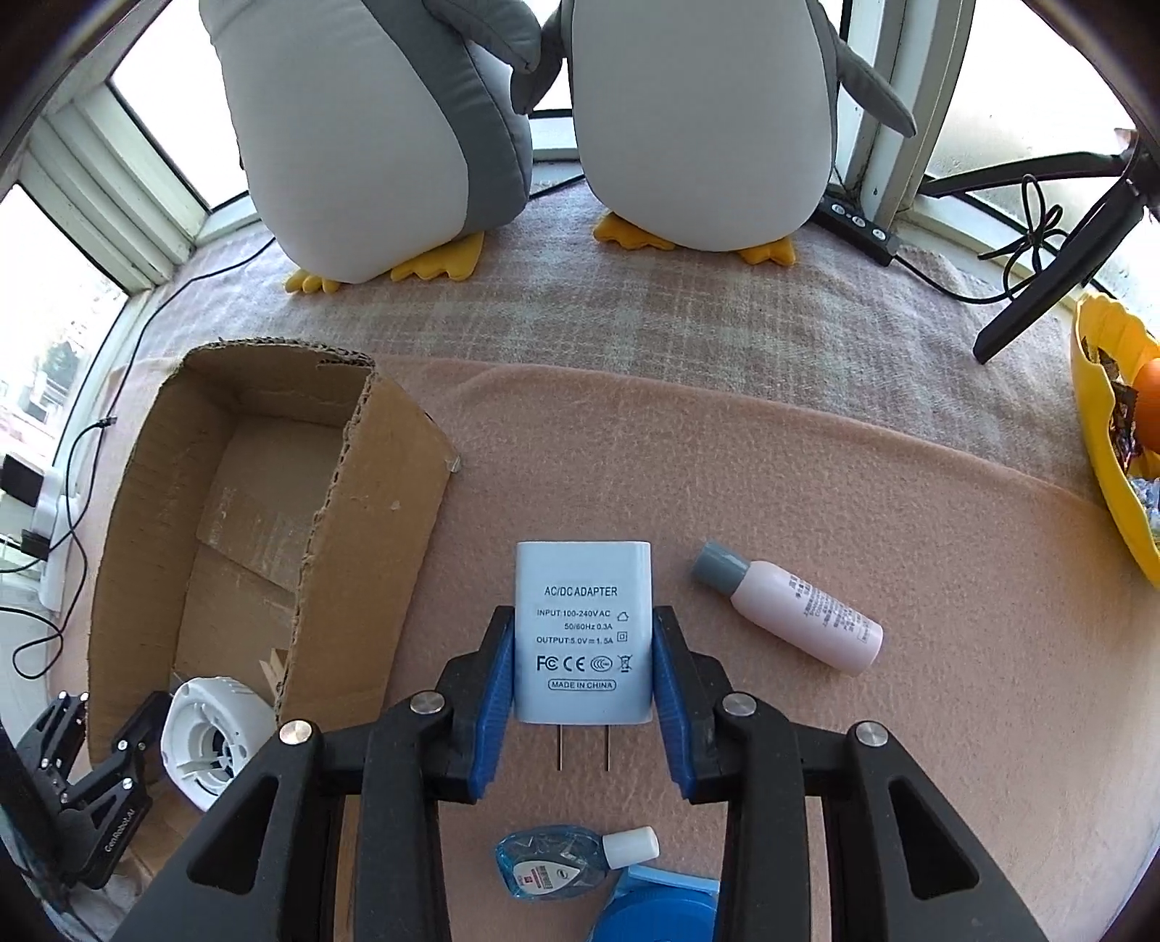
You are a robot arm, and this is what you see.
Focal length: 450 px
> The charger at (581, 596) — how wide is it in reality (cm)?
Around 3.3 cm
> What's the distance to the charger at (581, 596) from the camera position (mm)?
Around 106 mm
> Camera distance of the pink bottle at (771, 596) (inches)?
Around 5.1 in
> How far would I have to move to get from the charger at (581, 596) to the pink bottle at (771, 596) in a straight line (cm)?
Around 6.4 cm
